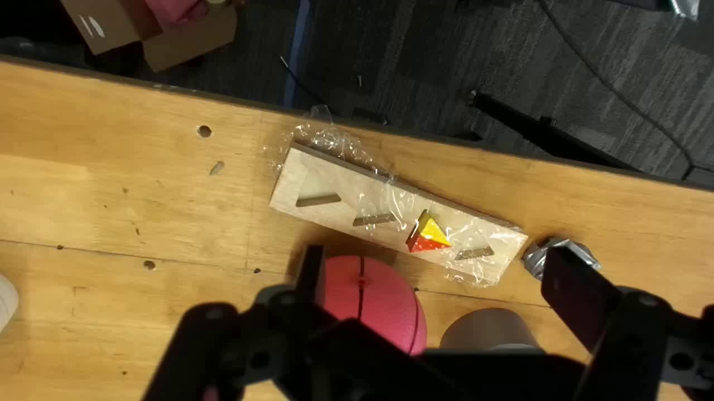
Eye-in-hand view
Q1. Range to the surface at (389, 60)?
A1. 116.3 cm

Q2. Range to the surface at (624, 171)?
A2. 35.3 cm

Q3. Range to the surface at (235, 108)?
A3. 29.7 cm

Q4. Range to the surface at (303, 35)?
A4. 111.4 cm

